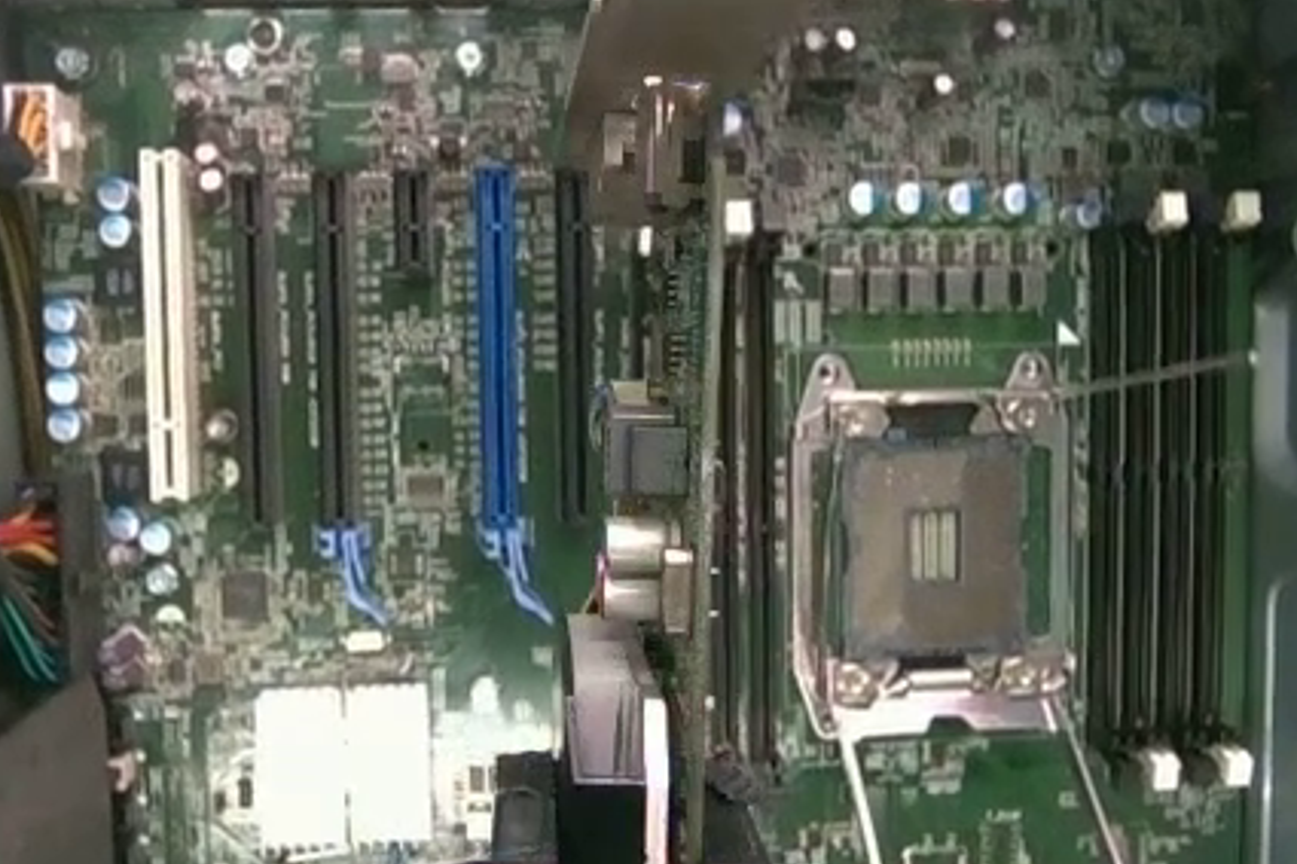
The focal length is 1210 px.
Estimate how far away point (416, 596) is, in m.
0.31
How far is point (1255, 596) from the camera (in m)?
0.33
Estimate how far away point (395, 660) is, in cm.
31.2
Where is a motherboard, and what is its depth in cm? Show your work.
Pixel: (941, 325)
Edge pixels: (62, 445), (1243, 445)
Span in pixels = 1243 − 62 = 1181 px
Real span ≈ 31.3 cm
Depth = focal length × real span / span in pixels = 1210 × 31.3 / 1181 = 32.1 cm
